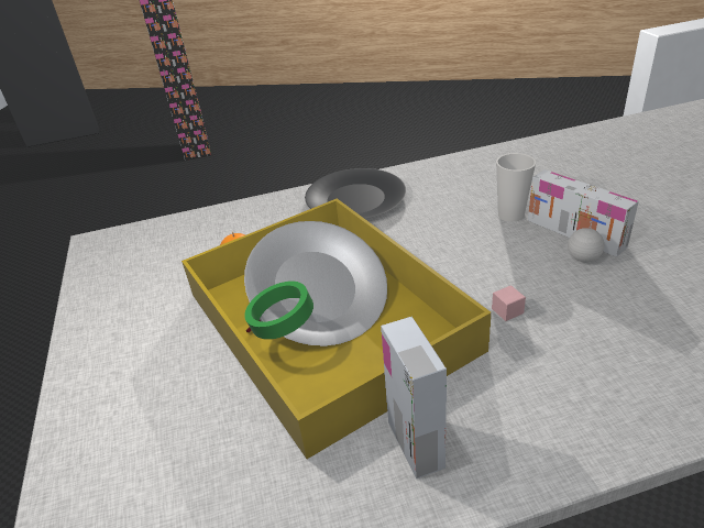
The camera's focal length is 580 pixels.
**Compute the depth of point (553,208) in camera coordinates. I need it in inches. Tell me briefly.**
In camera coordinates, point (553,208) has a depth of 40.6 inches.

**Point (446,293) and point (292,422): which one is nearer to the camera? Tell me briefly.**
Of point (446,293) and point (292,422), nearest the camera position is point (292,422).

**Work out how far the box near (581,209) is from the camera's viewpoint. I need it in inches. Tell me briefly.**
From the viewpoint of this photo, the box near (581,209) is 38.9 inches away.

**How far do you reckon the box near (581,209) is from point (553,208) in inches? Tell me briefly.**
The segment joining the box near (581,209) and point (553,208) has a length of 2.1 inches.

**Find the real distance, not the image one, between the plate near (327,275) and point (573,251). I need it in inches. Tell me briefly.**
The actual distance between the plate near (327,275) and point (573,251) is close to 16.0 inches.

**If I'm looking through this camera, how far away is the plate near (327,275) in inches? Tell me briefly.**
Seen from the camera, the plate near (327,275) lies at a depth of 37.2 inches.

